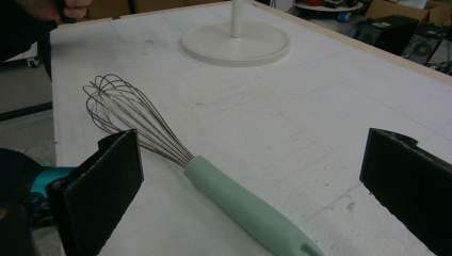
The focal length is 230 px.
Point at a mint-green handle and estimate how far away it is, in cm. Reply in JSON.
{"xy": [272, 229], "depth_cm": 15.6}
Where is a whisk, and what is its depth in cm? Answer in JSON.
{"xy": [122, 109], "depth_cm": 29.1}
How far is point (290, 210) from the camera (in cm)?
19.0
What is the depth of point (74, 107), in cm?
29.4
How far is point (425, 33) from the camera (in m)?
1.369
